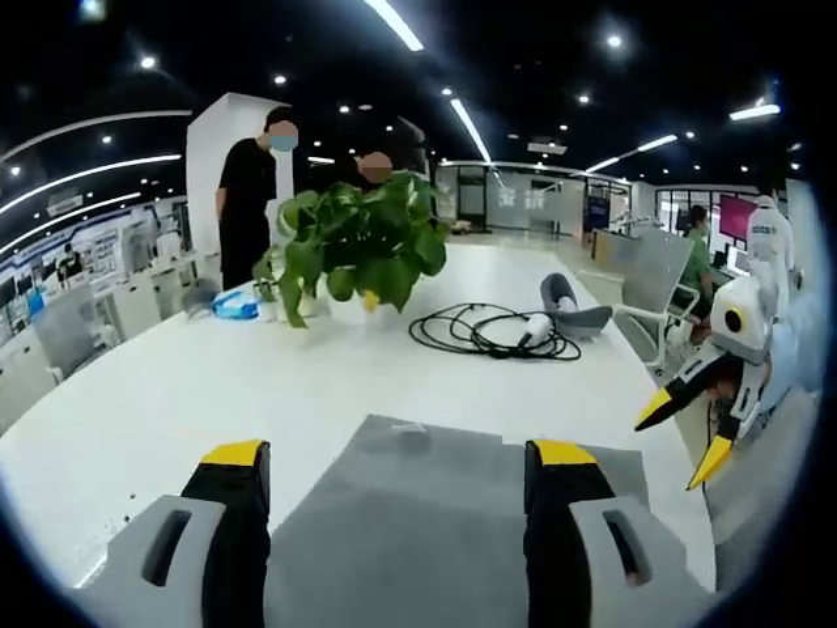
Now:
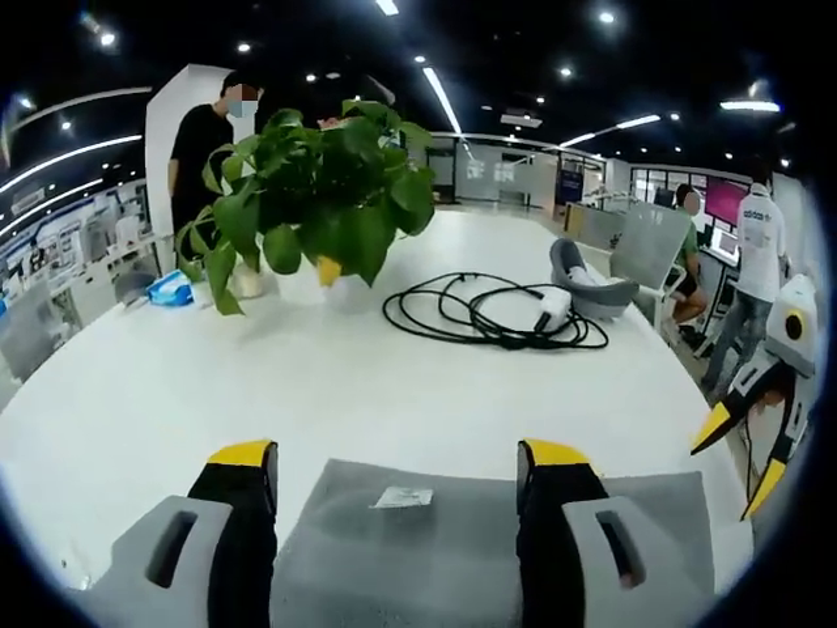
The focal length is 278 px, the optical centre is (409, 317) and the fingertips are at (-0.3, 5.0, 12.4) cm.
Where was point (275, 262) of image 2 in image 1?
[336, 292]
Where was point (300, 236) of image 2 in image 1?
[354, 275]
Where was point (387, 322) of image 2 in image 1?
[412, 338]
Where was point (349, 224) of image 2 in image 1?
[386, 268]
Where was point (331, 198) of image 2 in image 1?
[373, 250]
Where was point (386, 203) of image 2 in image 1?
[411, 254]
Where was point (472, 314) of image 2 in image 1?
[474, 334]
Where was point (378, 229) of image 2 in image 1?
[406, 273]
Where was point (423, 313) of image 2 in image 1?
[438, 333]
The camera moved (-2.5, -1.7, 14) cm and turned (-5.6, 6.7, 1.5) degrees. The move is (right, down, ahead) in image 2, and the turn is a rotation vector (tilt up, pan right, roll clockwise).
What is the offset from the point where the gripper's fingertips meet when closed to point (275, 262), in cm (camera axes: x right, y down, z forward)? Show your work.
In image 1: (336, 292)
Lens distortion: too large to triangulate
Depth by eye ≈ 26.5 cm
Right of the camera ≈ -14.1 cm
Down from the camera ≈ -5.9 cm
From the fingertips = (right, down, depth) - fingertips = (-14.1, -5.9, 26.5) - (-0.3, 5.0, 12.4) = (-13.8, -10.9, 14.1) cm
Is that point where the fingertips would close? no
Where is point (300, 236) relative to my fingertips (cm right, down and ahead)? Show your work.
In image 1: (354, 275)
Lens distortion: too large to triangulate
Depth by eye ≈ 28.7 cm
Right of the camera ≈ -12.3 cm
Down from the camera ≈ -9.2 cm
From the fingertips = (right, down, depth) - fingertips = (-12.3, -9.2, 28.7) - (-0.3, 5.0, 12.4) = (-12.0, -14.2, 16.3) cm
Is that point where the fingertips would close? no
